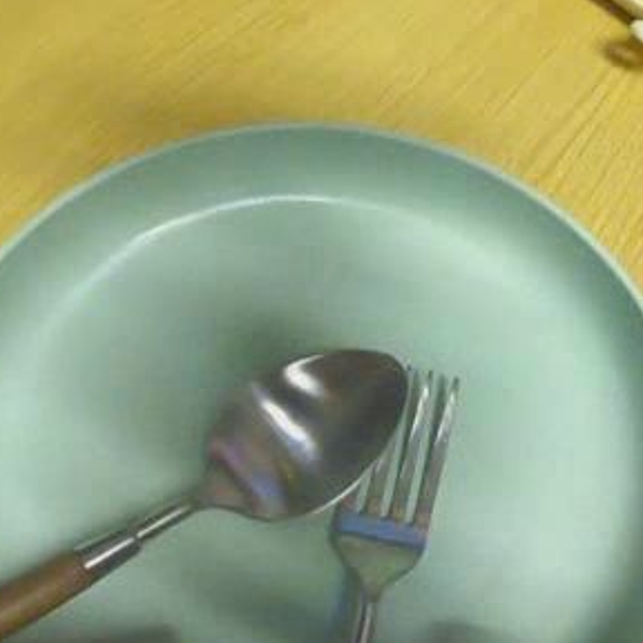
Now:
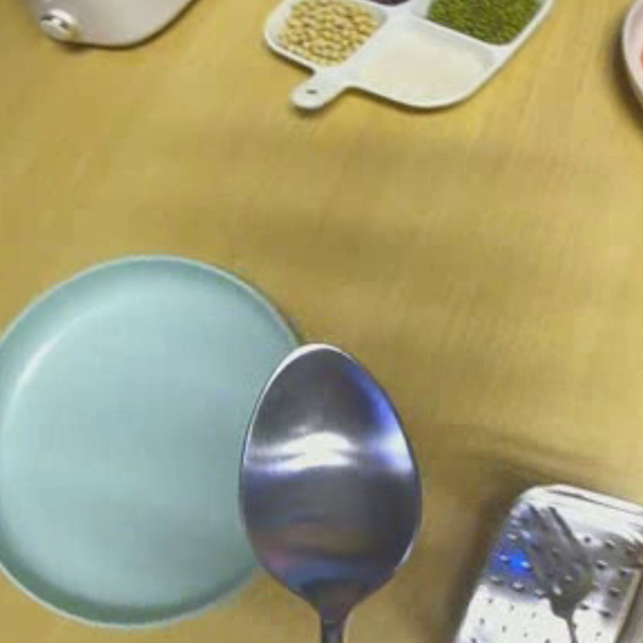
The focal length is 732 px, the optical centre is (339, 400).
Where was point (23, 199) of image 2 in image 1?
[144, 31]
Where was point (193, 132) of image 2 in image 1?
[449, 25]
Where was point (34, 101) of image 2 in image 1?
out of view
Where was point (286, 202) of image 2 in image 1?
[597, 162]
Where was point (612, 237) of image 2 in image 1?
out of view
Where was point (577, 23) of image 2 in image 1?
out of view
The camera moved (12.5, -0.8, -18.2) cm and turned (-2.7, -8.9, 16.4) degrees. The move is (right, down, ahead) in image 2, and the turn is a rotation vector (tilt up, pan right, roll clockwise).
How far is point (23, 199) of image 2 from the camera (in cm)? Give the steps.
Match in image 1: (144, 31)
Lens distortion: too large to triangulate
Estimated depth ≈ 44.6 cm
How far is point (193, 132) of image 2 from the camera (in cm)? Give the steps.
Match in image 1: (449, 25)
Lens distortion: too large to triangulate
Estimated depth ≈ 43.4 cm
